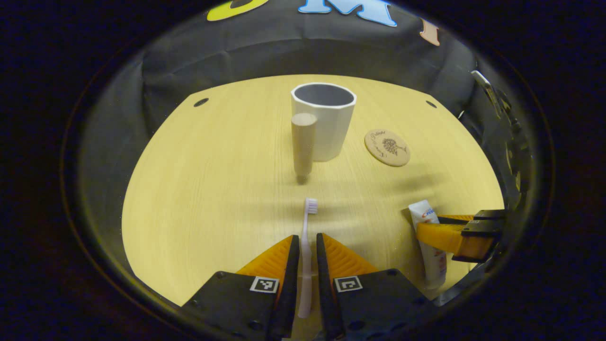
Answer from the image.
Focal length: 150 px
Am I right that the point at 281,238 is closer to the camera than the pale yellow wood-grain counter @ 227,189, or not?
Yes
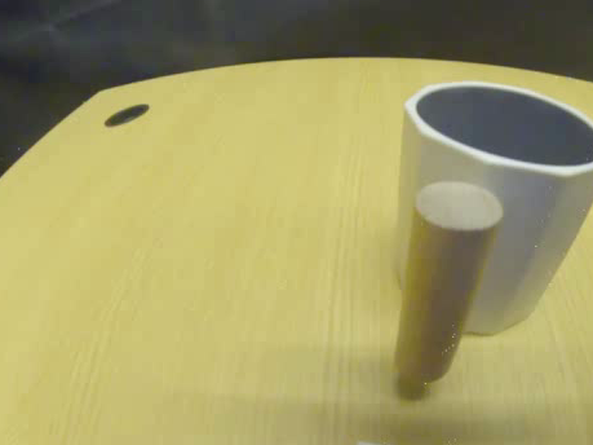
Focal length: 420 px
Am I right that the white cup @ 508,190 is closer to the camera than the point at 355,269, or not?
Yes
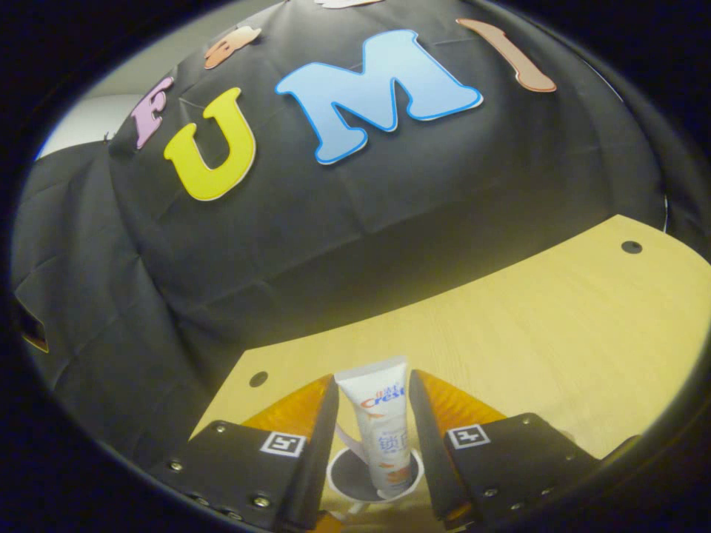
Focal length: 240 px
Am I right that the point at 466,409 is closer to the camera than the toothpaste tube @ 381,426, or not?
Yes
